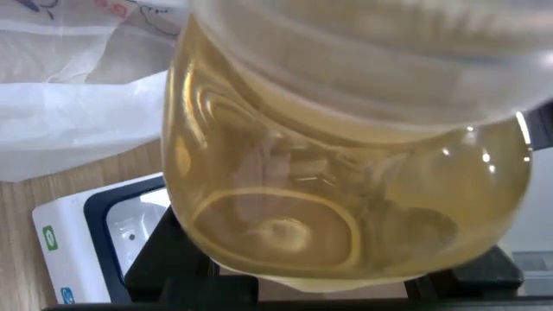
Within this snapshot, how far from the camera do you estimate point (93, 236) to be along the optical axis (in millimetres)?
199

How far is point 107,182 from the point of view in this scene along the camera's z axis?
0.882 ft

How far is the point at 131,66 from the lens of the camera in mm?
310

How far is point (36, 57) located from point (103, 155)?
104mm

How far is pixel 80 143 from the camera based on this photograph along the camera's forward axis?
19.5 cm

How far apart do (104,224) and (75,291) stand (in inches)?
1.93

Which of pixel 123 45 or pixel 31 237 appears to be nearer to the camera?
pixel 31 237

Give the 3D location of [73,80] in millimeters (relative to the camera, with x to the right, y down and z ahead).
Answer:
(-190, -69, 262)

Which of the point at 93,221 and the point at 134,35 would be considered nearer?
the point at 93,221

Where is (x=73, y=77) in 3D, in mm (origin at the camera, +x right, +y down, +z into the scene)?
(-190, -73, 264)

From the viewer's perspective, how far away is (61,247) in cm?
20.0

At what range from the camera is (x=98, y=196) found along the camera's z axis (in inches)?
8.16

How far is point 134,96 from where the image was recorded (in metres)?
0.240

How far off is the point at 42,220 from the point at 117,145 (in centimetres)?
7.6

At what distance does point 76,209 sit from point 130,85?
109mm

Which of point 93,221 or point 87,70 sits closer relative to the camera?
point 93,221

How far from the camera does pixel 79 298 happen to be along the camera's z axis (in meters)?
0.194
